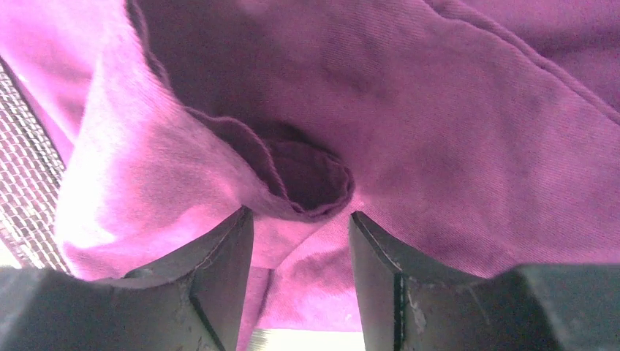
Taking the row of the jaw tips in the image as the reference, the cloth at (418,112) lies above it.
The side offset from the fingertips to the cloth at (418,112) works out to 0.05 metres to the right.
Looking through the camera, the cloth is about 0.13 metres away.
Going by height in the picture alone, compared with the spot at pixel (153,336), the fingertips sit higher.
